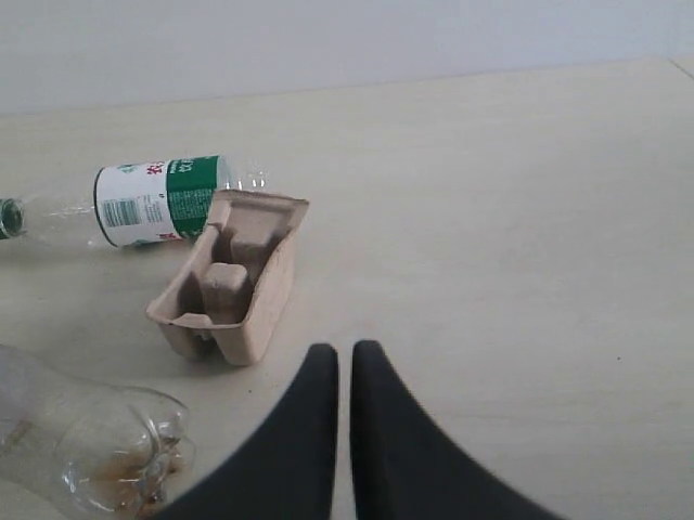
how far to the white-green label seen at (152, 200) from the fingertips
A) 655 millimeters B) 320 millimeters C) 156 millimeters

B) 320 millimeters

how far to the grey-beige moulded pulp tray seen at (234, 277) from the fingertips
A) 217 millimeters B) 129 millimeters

A) 217 millimeters

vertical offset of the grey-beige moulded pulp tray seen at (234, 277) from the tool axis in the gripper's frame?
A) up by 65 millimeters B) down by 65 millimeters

B) down by 65 millimeters

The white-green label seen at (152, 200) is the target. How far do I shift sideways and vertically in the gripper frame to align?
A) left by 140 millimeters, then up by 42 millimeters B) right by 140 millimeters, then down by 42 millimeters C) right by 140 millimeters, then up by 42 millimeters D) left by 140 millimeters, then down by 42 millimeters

D) left by 140 millimeters, then down by 42 millimeters

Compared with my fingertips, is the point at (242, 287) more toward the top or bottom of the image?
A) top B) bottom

A) top

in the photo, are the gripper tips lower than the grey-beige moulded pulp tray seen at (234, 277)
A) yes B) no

A) yes

